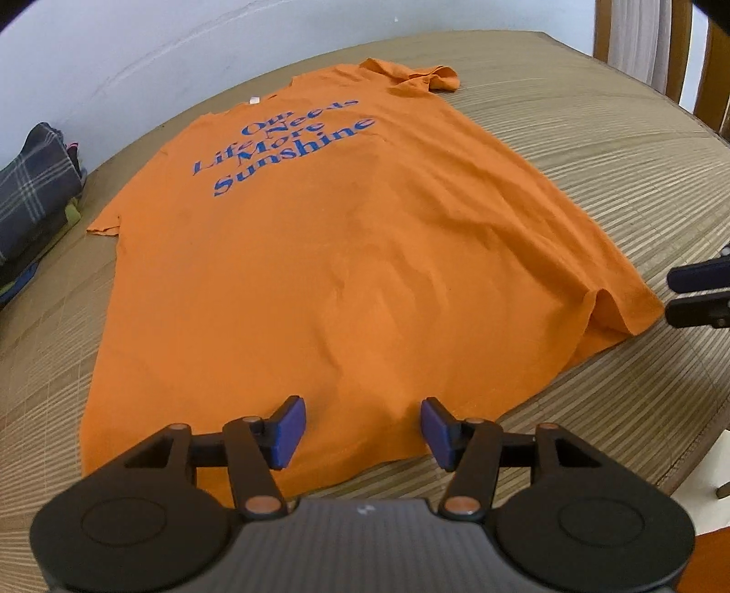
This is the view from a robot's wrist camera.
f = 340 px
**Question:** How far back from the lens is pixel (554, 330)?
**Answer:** Approximately 6.7 inches.

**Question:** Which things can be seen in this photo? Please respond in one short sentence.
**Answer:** An orange T-shirt lies on a striped tan surface, with folded dark fabric at the left and black and blue gripper parts at the edges.

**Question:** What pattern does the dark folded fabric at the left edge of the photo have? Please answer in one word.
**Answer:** Plaid

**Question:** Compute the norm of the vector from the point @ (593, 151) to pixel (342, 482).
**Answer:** 14.1 inches

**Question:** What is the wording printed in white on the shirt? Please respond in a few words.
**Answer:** The wording is blue, not white.

